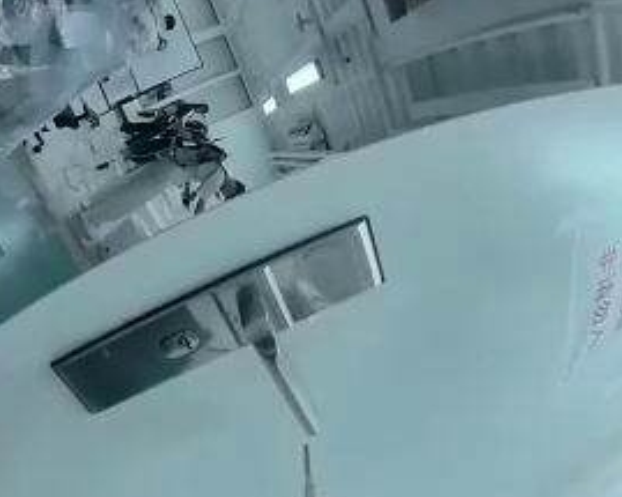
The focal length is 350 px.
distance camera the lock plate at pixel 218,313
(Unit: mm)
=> 298 mm
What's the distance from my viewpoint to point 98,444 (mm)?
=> 300 mm
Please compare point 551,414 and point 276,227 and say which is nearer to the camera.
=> Point 276,227
